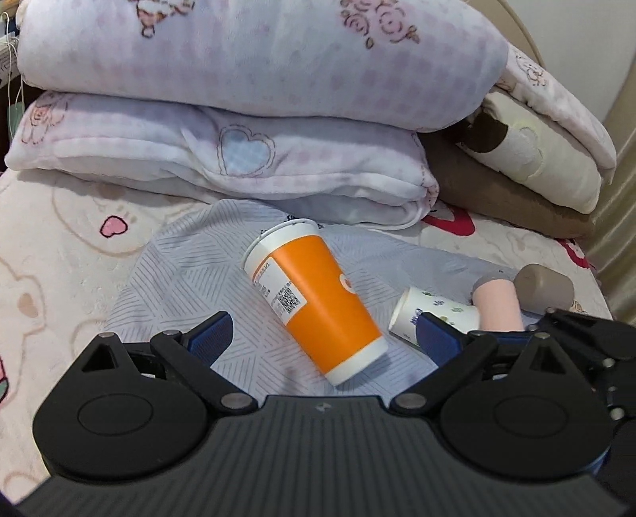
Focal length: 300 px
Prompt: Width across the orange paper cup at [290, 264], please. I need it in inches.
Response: The orange paper cup at [290, 264]: about 2.6 inches.

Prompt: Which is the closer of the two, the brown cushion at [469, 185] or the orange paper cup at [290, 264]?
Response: The orange paper cup, I think.

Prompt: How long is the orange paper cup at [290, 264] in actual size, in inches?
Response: Roughly 5.4 inches.

